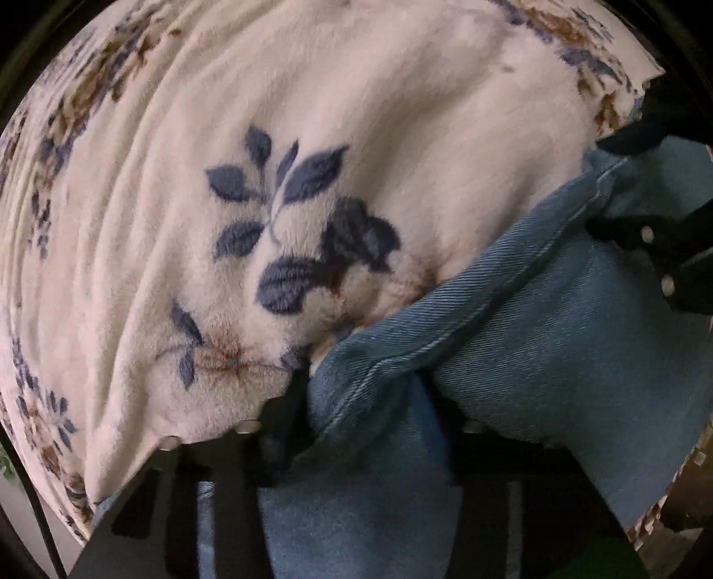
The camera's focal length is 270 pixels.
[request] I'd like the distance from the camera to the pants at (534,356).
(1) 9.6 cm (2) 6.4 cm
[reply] 1
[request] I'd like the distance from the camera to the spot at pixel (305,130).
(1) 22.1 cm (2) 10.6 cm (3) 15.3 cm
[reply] 2
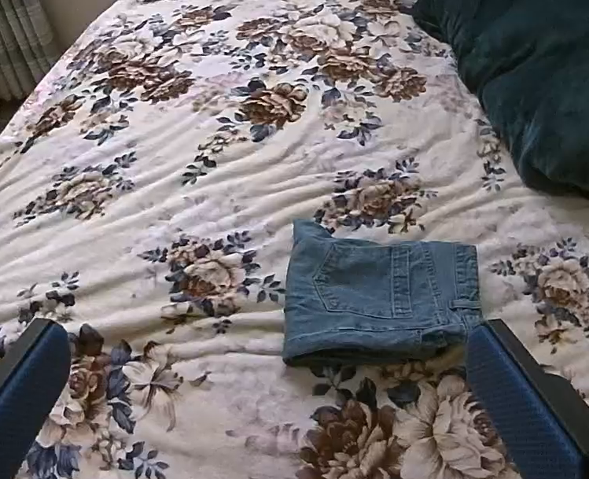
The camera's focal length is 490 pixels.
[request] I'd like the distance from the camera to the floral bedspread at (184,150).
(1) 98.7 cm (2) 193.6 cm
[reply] 1
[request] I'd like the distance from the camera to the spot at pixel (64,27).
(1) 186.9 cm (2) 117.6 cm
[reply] 1
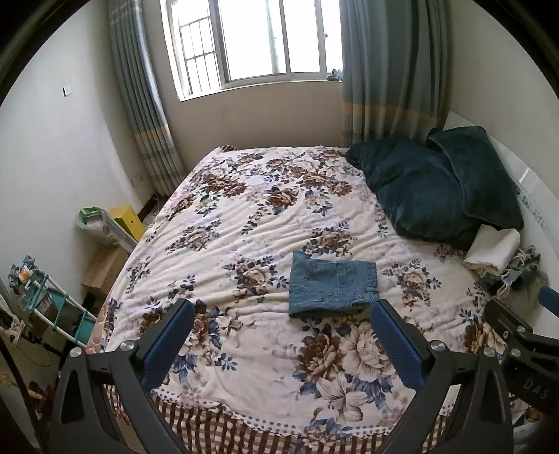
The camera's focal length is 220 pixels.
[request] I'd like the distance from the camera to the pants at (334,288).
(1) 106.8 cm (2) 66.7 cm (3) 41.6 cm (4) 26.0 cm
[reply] 2
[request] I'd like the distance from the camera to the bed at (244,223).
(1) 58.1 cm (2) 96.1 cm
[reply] 2
